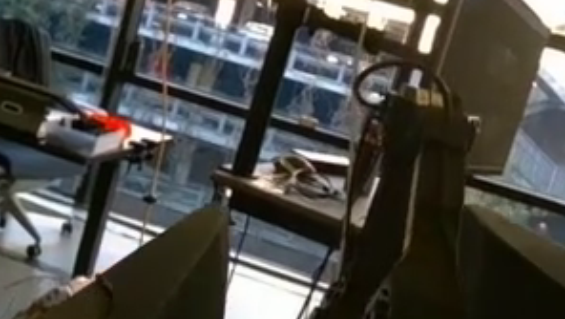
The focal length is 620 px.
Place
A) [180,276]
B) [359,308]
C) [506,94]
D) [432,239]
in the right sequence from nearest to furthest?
[180,276], [432,239], [359,308], [506,94]

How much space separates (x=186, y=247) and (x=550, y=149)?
3.74 meters

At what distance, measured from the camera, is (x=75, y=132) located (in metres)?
2.19

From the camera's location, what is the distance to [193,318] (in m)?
0.08

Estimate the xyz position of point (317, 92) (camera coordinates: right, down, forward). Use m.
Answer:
(0.195, -0.372, 3.403)

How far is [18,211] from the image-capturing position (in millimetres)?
3307

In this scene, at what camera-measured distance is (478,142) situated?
4.148 ft

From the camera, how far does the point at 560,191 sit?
11.538 feet

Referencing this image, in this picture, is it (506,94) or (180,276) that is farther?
(506,94)

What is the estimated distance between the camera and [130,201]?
3.64 m

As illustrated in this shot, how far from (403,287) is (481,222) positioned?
383mm

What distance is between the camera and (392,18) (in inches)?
131.92

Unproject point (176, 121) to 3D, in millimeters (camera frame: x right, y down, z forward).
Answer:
(-632, -231, 3680)

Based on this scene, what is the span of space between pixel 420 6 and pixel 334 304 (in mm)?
2865

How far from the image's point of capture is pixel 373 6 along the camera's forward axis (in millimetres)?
3359

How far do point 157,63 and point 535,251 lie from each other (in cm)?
370.3

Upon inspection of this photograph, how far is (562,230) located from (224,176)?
283.2 cm

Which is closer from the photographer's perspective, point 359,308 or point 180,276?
point 180,276

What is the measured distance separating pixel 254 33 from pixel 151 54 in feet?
2.08

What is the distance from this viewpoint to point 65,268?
3.16 metres

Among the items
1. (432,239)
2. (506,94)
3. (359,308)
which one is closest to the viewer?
(432,239)

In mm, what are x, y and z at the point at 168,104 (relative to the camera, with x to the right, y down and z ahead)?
(-678, -334, 3679)
